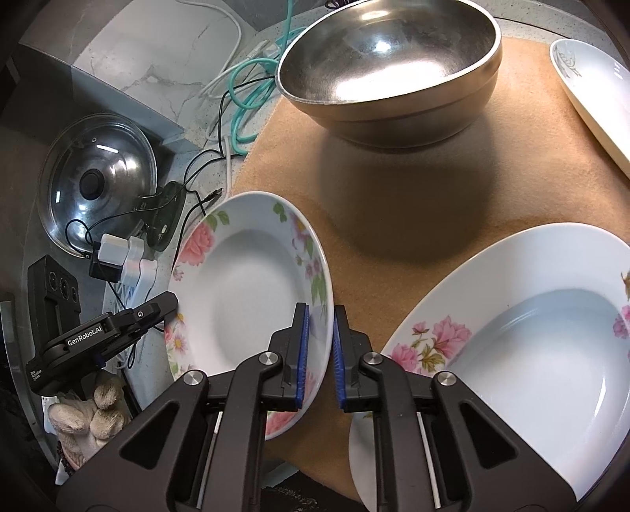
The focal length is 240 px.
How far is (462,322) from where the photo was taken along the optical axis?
0.295 feet

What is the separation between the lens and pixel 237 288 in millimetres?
183

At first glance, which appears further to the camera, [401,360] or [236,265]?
[236,265]

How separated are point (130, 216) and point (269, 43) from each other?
423 mm

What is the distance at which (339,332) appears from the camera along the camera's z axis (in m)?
0.094

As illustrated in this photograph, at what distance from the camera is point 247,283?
17.9cm

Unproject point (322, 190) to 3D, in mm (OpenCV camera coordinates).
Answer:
(4, -43, 173)

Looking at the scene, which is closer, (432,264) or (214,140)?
(432,264)

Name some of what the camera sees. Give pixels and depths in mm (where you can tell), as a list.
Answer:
- plain white oval dish (598, 98)
- large brushed-steel bowl (389, 71): 136 mm
- tan cloth mat (393, 205): 142 mm

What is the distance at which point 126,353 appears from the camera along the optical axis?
376mm

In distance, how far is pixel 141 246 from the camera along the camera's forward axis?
35.6cm

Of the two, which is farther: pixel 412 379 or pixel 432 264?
pixel 432 264

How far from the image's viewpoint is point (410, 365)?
3.80 inches

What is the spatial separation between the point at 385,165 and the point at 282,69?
0.097 m

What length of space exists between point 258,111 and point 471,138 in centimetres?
30.5

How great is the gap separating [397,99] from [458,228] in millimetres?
78

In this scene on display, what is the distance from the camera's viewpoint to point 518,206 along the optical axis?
3.91 inches

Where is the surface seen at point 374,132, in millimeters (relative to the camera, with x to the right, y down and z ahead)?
(29, -58, 109)
